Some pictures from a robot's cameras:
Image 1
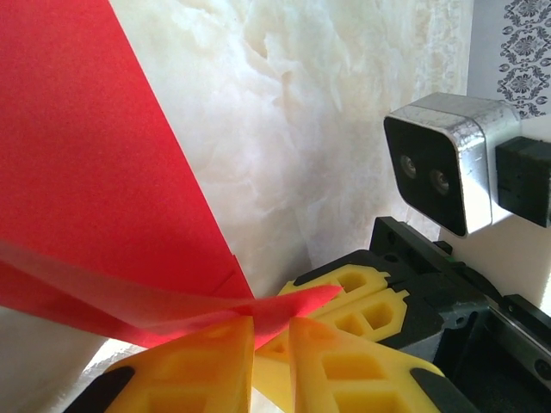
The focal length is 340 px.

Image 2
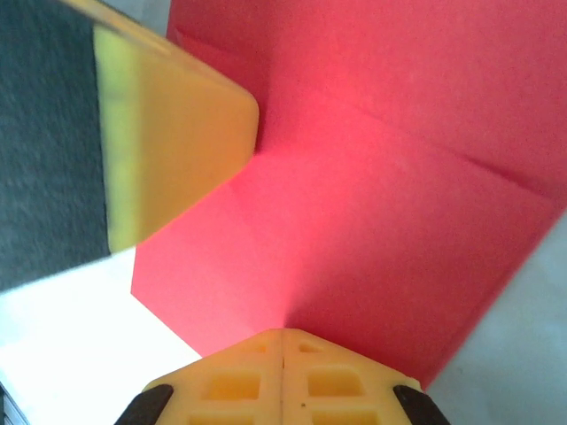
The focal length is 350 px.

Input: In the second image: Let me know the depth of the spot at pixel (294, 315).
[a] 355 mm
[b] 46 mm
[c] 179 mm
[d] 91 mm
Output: d
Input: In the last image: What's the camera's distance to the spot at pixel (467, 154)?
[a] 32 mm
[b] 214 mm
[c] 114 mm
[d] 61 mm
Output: d
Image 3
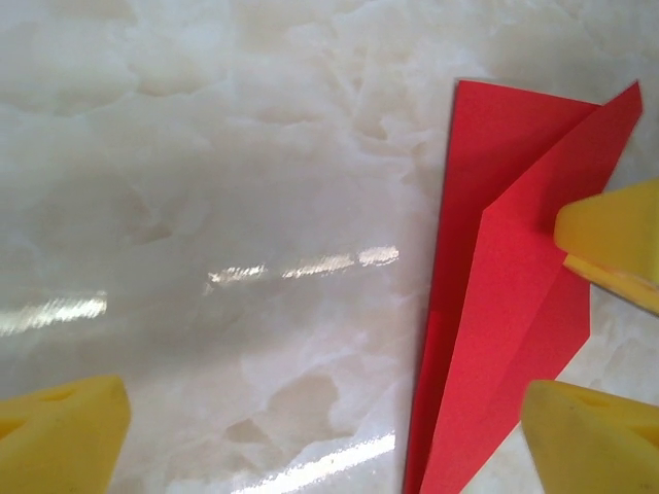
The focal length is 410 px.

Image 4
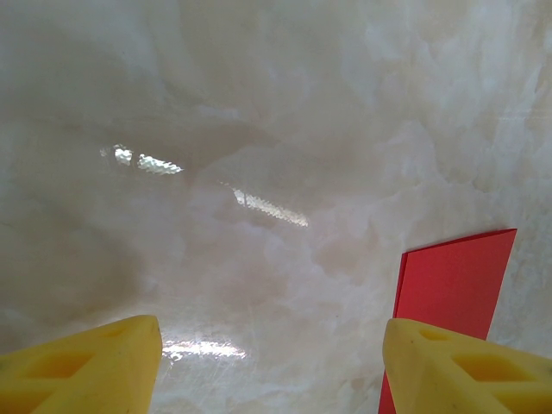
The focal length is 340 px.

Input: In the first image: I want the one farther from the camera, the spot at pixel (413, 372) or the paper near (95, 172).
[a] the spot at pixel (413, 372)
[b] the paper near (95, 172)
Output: b
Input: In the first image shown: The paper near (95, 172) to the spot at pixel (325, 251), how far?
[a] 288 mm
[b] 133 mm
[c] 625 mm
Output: b
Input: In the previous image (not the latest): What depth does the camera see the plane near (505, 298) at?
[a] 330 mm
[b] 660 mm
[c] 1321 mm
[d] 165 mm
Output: d
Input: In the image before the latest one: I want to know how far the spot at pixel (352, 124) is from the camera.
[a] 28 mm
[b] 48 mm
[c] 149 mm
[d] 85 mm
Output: c
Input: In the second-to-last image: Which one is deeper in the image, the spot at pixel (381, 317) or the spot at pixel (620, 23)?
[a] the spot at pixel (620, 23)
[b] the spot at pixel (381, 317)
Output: a
